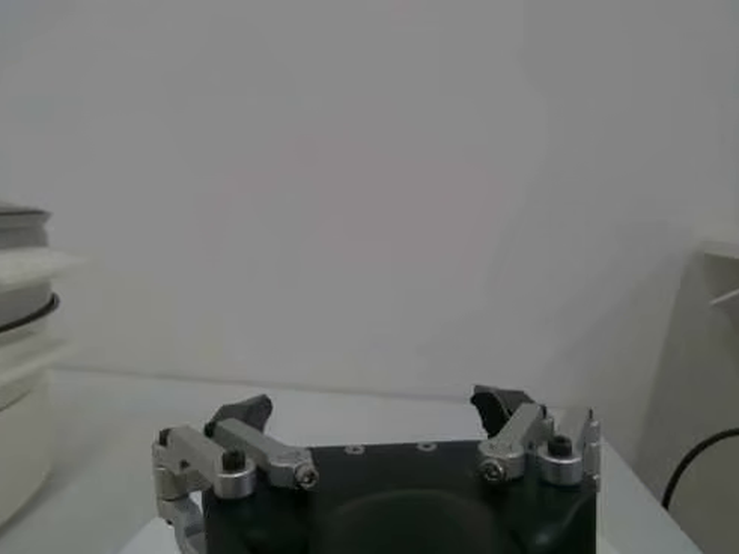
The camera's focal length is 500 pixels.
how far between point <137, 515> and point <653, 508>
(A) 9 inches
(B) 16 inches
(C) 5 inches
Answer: B
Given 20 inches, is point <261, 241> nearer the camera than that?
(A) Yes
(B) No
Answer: B
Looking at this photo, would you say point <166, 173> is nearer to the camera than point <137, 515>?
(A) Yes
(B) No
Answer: B
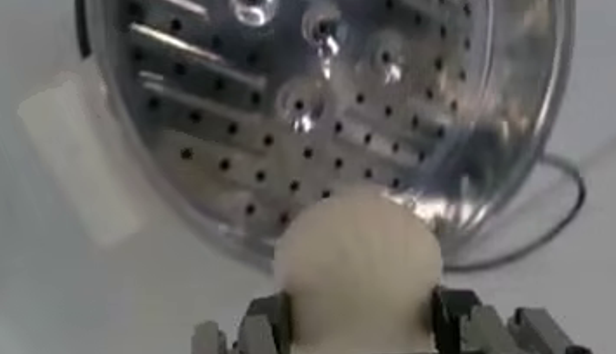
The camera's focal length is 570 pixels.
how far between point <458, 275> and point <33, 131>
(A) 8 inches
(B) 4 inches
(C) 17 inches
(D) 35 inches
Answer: C
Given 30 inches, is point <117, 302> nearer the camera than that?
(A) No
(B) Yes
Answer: B
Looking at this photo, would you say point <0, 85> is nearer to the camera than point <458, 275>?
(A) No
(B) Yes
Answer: B
